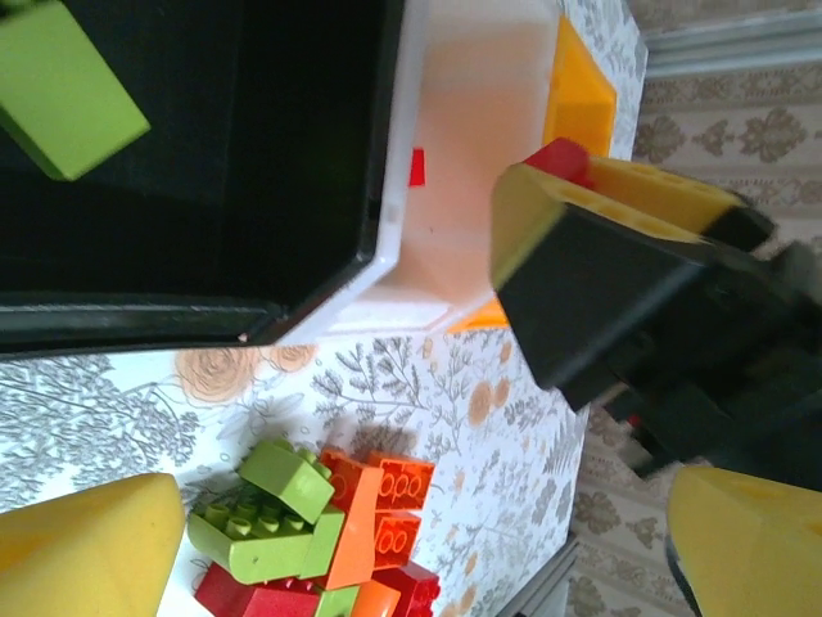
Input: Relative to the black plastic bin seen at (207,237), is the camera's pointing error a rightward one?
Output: yes
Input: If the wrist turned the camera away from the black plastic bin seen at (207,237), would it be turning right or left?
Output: right
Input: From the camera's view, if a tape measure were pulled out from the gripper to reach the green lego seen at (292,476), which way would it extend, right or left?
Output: left
